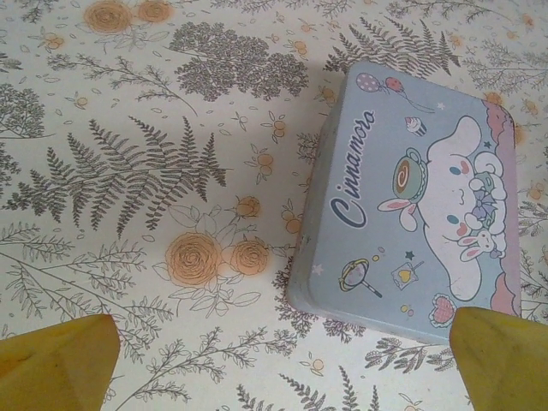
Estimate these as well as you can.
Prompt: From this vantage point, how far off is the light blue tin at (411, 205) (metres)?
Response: 0.20 m

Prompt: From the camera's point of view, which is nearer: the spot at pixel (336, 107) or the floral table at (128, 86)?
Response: the spot at pixel (336, 107)

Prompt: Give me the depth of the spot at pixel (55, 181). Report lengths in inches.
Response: 10 in

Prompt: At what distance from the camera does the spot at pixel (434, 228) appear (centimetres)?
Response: 20 cm

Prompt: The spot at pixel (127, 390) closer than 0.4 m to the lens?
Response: yes

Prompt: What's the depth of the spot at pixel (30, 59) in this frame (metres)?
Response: 0.28 m

